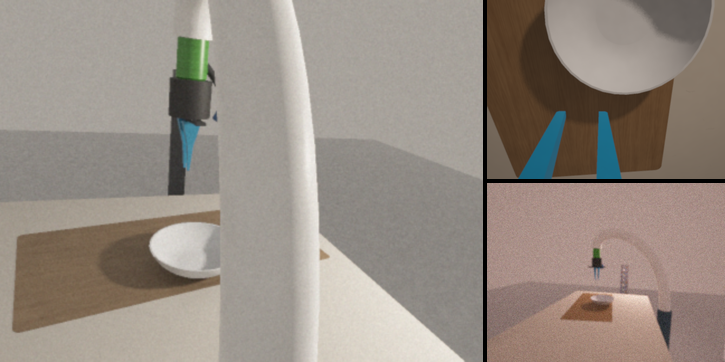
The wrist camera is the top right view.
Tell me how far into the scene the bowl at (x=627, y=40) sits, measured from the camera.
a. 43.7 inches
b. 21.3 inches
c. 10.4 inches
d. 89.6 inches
c
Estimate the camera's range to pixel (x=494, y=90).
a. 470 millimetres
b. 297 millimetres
b
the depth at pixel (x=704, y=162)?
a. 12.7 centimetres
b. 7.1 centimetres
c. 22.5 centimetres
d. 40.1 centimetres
d
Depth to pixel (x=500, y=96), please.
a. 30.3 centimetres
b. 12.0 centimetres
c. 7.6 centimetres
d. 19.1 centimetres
a
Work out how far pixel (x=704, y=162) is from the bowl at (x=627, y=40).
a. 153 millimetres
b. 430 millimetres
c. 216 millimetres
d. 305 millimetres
d
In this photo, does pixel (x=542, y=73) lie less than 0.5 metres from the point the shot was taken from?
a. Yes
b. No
a
